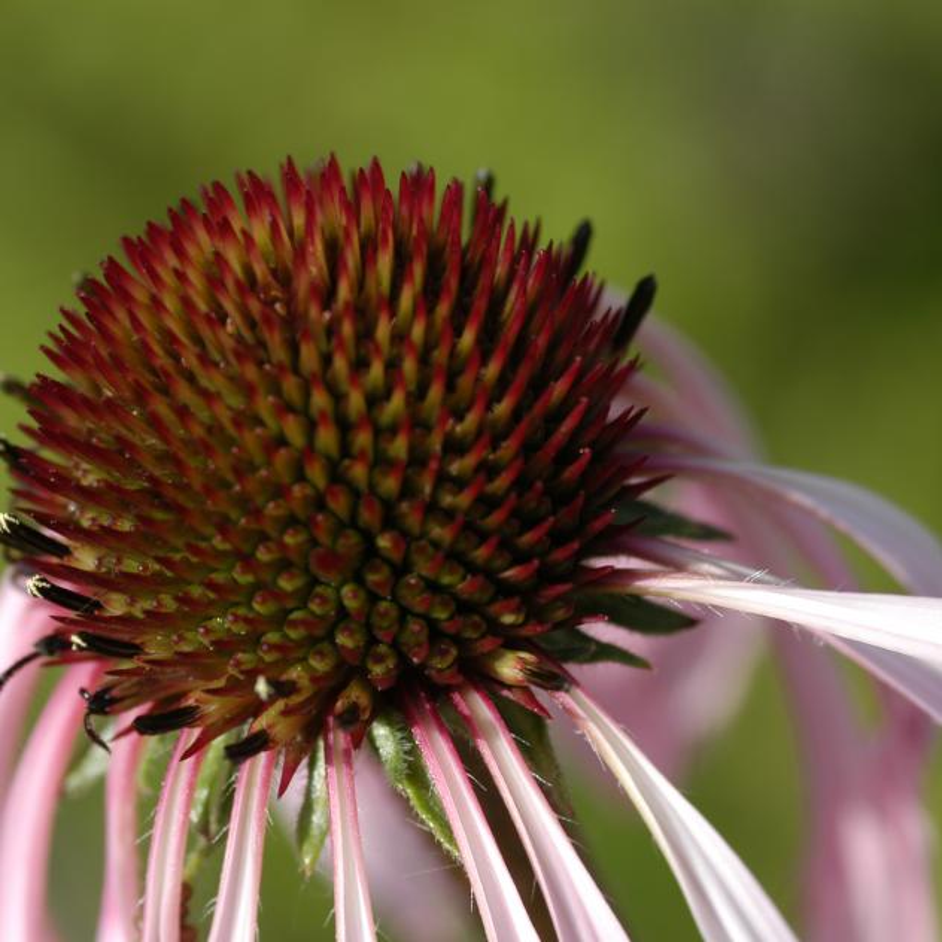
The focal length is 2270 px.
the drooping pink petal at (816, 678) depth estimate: 12.1 cm
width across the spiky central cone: 2.6 cm
